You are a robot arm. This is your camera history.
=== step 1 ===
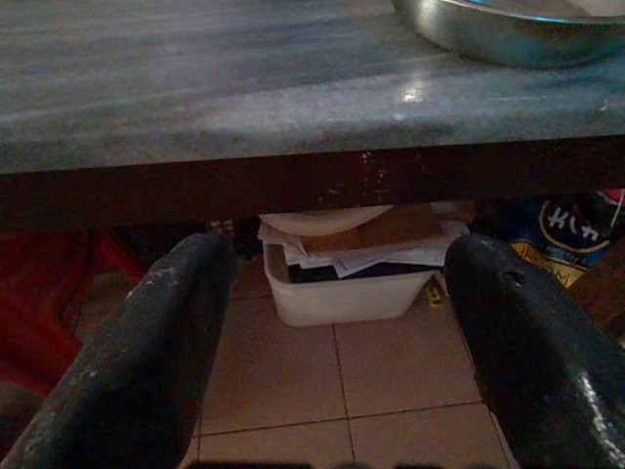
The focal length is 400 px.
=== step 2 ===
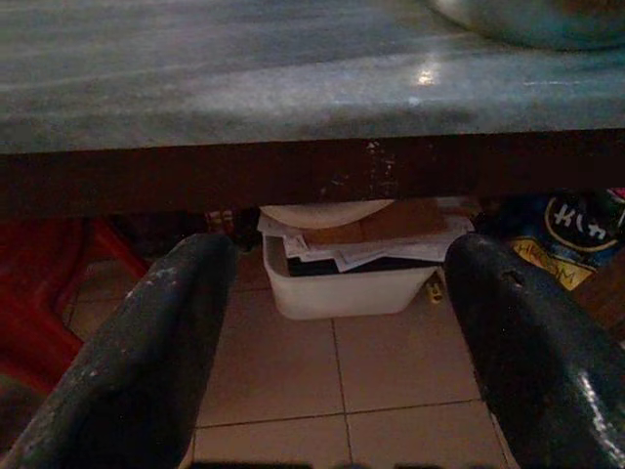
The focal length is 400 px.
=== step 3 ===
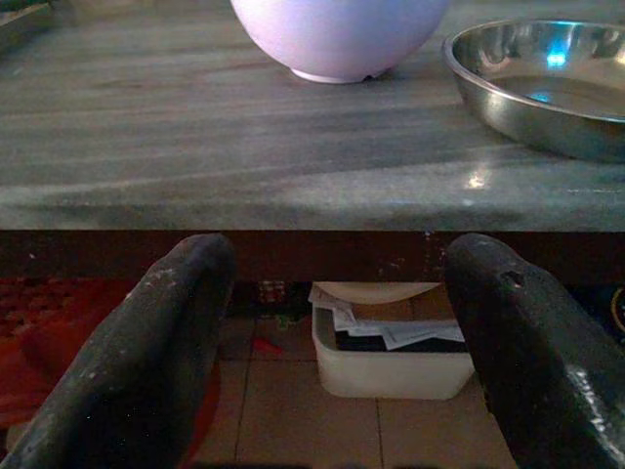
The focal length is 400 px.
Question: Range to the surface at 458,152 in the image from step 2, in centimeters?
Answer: about 15.8 cm

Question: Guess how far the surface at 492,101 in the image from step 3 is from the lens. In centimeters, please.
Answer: about 18.9 cm

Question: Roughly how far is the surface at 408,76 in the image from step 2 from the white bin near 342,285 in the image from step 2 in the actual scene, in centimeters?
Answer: about 54.5 cm

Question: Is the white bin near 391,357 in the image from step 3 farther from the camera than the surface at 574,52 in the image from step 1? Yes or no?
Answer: yes

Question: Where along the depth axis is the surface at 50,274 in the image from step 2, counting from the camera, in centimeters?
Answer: about 41.0 cm

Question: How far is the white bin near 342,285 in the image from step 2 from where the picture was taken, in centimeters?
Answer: about 67.7 cm

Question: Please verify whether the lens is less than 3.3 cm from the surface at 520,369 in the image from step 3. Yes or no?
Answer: no

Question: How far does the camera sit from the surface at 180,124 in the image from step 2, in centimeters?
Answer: about 13.4 cm

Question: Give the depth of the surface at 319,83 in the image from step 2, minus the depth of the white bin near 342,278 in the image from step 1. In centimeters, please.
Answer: -50.6 cm

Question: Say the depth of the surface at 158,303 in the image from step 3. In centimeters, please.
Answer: about 6.7 cm

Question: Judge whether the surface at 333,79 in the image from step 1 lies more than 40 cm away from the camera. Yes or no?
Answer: no

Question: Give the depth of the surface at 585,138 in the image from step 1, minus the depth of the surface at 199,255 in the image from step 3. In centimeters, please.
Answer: 9.3 cm

